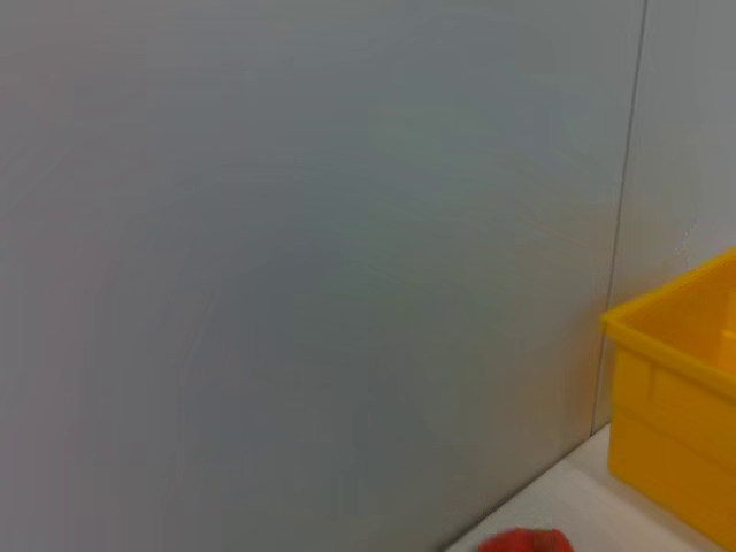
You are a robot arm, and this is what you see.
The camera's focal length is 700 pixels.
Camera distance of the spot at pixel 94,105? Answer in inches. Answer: 7.8 in, roughly.
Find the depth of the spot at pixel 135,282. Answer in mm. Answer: The camera is 227 mm from the spot at pixel 135,282.
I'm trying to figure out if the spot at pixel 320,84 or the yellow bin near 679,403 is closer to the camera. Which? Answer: The spot at pixel 320,84.
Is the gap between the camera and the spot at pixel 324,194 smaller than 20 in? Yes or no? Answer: Yes.
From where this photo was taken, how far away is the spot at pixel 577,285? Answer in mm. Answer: 402 mm, roughly.
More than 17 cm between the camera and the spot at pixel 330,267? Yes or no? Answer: Yes.
